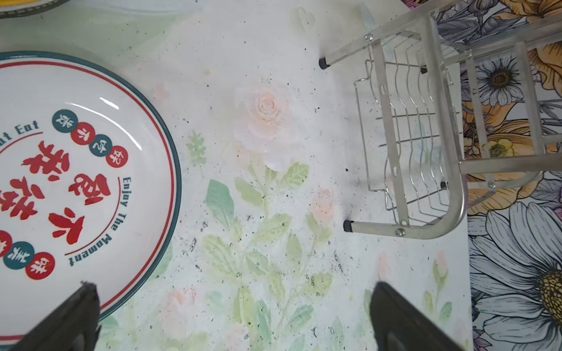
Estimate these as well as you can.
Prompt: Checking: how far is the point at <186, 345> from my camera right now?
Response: The depth of the point at <186, 345> is 272 millimeters.

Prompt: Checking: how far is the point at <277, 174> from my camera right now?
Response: The depth of the point at <277, 174> is 354 millimeters.

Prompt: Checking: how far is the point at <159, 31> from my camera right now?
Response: The depth of the point at <159, 31> is 260 millimeters.

